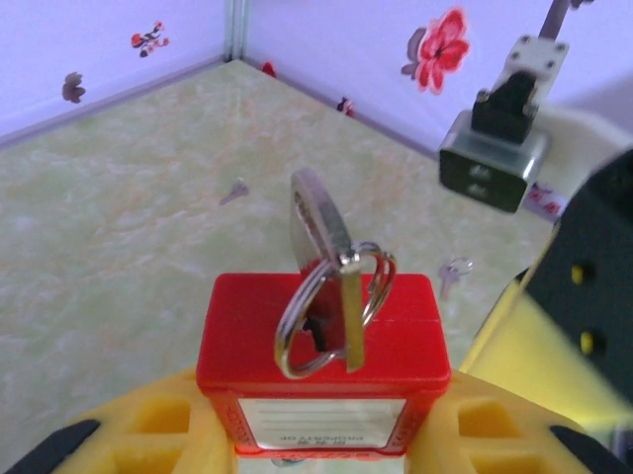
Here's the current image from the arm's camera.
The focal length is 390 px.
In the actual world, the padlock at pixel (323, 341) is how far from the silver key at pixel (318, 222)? 2.0 cm
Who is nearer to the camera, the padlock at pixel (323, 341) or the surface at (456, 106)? the padlock at pixel (323, 341)
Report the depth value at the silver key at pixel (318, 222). 5.8 cm
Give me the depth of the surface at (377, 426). 7.2 cm
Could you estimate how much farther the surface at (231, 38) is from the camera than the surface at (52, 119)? 20.2 cm
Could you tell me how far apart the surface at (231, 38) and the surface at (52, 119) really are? 35.3 cm
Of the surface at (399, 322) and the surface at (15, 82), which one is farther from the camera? the surface at (15, 82)
